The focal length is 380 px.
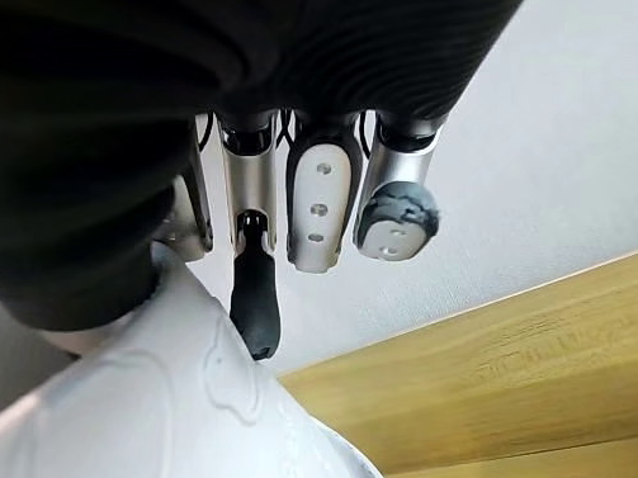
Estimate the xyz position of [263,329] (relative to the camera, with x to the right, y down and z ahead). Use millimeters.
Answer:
(-17, 27, 114)

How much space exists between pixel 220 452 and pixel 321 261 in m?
0.069

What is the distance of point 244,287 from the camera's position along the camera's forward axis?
0.119 m

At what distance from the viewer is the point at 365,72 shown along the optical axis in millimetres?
67

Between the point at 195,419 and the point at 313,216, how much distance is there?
0.063 metres

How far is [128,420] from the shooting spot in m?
0.058

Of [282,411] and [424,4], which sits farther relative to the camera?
[282,411]

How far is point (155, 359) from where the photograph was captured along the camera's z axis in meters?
0.064

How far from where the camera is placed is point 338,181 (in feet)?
0.334

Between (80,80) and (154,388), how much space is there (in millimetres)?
49

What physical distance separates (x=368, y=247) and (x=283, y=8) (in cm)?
6.9

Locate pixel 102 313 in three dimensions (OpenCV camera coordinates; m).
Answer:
(-0.036, 0.012, 0.060)

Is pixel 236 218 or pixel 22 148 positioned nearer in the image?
pixel 22 148

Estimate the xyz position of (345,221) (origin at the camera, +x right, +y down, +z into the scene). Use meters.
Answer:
(0.008, -0.005, 0.116)

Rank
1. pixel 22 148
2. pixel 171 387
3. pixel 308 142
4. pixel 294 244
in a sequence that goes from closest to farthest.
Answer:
1. pixel 22 148
2. pixel 171 387
3. pixel 308 142
4. pixel 294 244

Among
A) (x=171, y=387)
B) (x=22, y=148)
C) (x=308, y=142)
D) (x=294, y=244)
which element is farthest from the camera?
(x=294, y=244)

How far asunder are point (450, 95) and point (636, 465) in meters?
0.152

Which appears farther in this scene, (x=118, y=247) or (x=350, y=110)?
(x=350, y=110)

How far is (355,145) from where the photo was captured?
0.095 metres

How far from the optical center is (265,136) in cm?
10.3

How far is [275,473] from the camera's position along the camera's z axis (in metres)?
0.087

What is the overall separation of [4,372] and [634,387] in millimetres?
215

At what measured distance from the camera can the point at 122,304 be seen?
0.205ft
